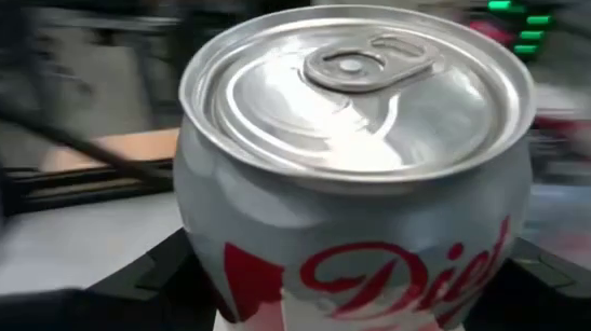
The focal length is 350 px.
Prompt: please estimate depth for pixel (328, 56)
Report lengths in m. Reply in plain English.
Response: Approximately 0.078 meters.

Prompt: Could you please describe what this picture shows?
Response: A silver drink can with red lettering is seen close up between dark gripper fingers, with a blurry, cluttered room behind it.

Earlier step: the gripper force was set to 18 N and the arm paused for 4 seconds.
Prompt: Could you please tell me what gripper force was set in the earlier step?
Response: 18 N

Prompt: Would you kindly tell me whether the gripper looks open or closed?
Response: The gripper's fingers are apart, with the can between them.

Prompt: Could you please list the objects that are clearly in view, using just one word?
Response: Can

